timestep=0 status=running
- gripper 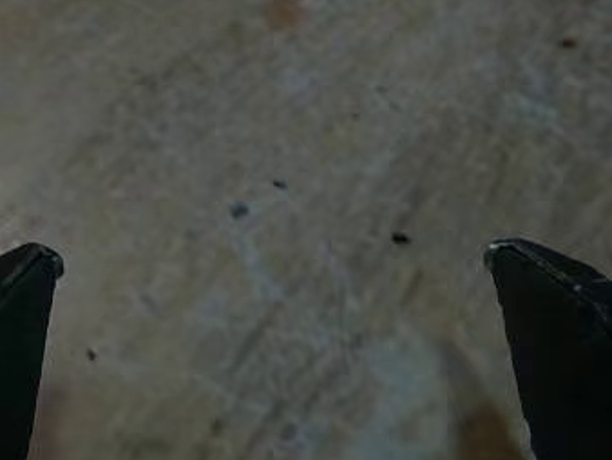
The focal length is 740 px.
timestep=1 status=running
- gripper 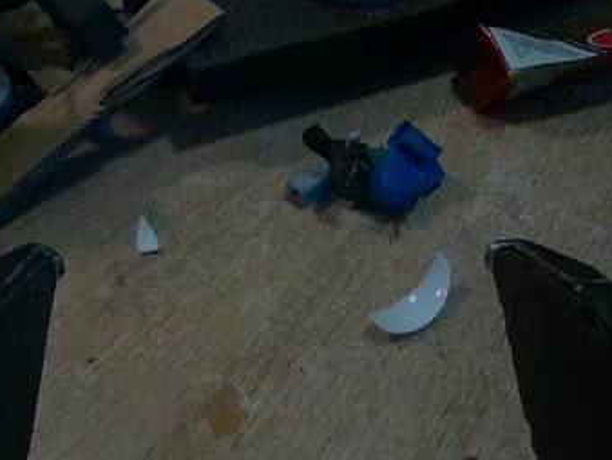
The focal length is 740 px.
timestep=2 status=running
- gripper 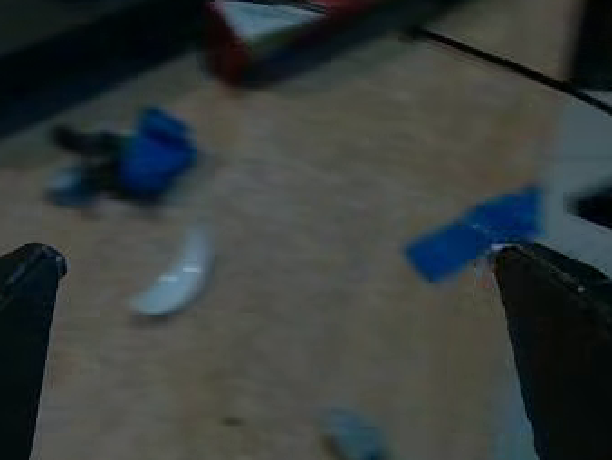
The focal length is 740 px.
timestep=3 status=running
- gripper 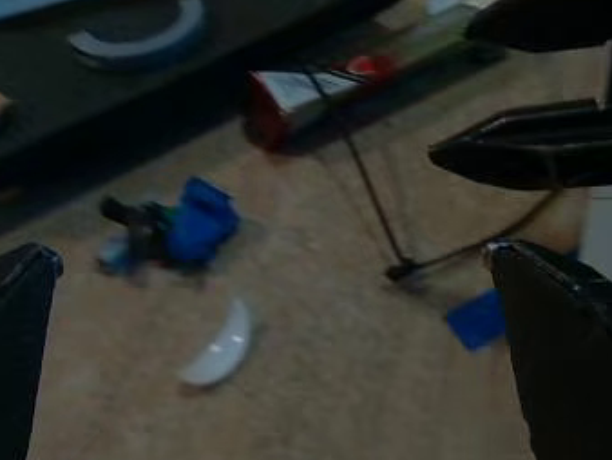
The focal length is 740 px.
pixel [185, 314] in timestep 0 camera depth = 0.146 metres
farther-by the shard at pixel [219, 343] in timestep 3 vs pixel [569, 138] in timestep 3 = 0.037 metres
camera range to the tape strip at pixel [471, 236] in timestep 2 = 0.264 metres
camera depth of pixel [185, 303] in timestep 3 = 0.276 metres
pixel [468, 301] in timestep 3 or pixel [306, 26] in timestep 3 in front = pixel [468, 301] in timestep 3
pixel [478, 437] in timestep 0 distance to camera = 0.129 metres
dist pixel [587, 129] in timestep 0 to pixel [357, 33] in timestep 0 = 0.059 metres
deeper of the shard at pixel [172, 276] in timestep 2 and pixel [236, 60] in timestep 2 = pixel [236, 60] in timestep 2
